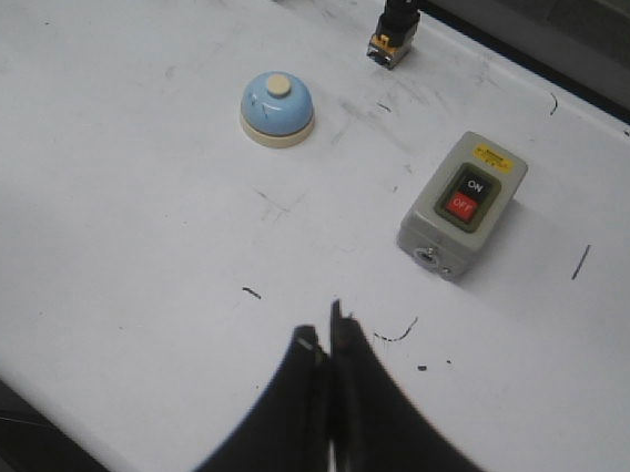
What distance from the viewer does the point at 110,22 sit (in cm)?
49.3

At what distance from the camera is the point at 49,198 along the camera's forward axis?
0.41 meters

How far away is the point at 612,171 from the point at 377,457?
0.49m

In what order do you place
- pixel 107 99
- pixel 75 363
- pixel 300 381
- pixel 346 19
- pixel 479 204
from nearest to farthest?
pixel 300 381, pixel 75 363, pixel 479 204, pixel 107 99, pixel 346 19

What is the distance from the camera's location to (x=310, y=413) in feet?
0.26

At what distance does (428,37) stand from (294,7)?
13.5 cm

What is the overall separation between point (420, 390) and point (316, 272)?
0.11 m

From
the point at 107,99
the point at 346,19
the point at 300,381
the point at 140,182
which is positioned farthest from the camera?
the point at 346,19

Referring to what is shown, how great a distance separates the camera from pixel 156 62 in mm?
479

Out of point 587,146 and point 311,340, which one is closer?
point 311,340

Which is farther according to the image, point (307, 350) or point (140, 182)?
point (140, 182)

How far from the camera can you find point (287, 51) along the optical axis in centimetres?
50.4

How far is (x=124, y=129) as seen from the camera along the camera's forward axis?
17.45 inches

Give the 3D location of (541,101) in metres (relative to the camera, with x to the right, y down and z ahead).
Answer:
(0.213, -0.127, 0.510)

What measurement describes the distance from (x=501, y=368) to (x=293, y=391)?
34.1cm

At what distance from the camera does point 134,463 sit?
1.101ft

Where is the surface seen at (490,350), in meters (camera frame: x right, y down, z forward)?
(0.126, 0.082, 0.396)

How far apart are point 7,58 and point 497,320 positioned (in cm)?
45.0

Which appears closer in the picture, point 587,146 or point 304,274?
point 304,274

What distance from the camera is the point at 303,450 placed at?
71mm

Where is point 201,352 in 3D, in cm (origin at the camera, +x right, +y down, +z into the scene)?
(-7.6, 7.8, 37.0)

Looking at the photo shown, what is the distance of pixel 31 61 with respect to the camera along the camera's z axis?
1.517 feet

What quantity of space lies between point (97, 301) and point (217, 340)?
86 millimetres
